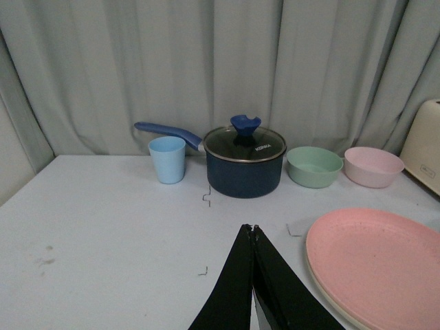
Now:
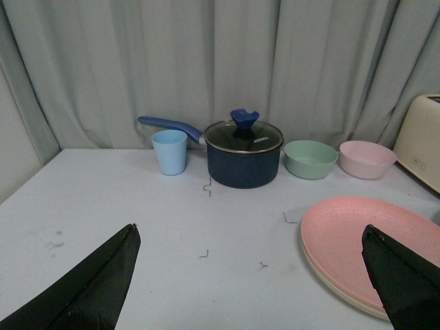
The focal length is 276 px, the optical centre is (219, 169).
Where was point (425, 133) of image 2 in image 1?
[435, 139]
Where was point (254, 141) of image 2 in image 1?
[255, 149]
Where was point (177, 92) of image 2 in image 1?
[174, 97]
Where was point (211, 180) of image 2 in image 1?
[210, 189]
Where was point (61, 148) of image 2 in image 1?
[55, 155]
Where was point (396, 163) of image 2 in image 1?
[404, 171]
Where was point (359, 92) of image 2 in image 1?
[365, 97]
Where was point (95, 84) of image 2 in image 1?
[89, 89]
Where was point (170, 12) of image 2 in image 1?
[167, 13]
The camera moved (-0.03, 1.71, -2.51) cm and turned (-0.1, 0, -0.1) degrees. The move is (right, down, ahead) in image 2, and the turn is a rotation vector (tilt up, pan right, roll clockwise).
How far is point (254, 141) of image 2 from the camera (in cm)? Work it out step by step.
In image 1: (255, 149)
Lens distortion: small
With the camera's turn undone = (255, 149) rotated by (0.1, 0, 0.1) degrees = (255, 149)
Disparity in y = 149 - 141 = 8 px, too small to triangulate
Estimated depth: about 54.8 cm
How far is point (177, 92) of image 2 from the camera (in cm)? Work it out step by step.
In image 1: (174, 97)
Lens distortion: small
With the camera's turn undone = (174, 97) rotated by (0.1, 0, 0.1) degrees = (174, 96)
Disparity in y = 96 - 92 = 4 px, too small to triangulate
Estimated depth: about 61.7 cm
